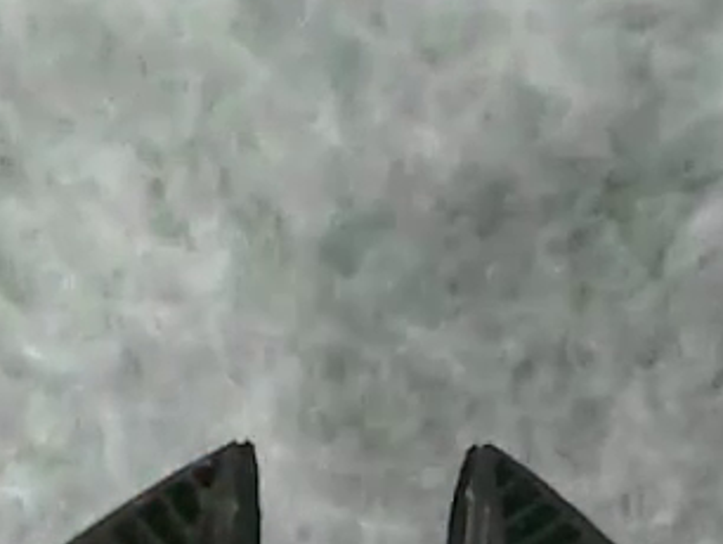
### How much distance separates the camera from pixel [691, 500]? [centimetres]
about 14.5 centimeters

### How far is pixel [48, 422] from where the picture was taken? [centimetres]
about 13.7 centimeters

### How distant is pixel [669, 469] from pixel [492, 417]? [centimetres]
about 2.5 centimeters

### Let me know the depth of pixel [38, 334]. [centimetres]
about 13.3 centimeters

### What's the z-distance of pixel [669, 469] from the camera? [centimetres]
about 14.3 centimeters

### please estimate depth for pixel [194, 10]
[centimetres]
about 12.1 centimeters

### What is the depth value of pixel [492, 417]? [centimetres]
about 13.9 centimeters

